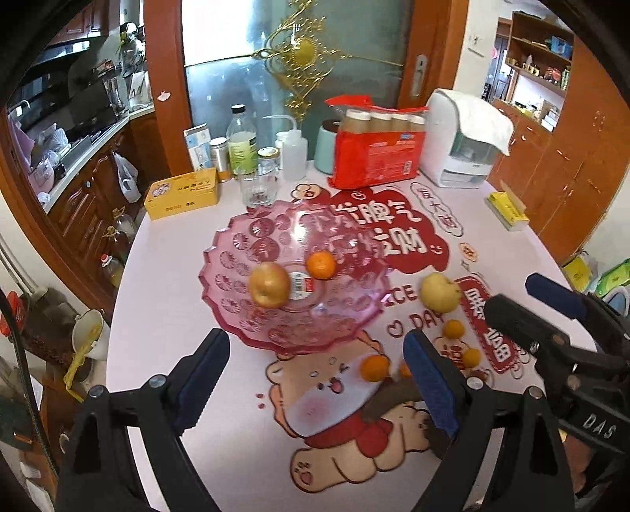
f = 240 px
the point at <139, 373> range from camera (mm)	277
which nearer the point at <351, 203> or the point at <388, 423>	point at <388, 423>
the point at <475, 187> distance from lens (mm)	674
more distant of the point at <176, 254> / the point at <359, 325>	point at <176, 254>
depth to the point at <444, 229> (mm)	516
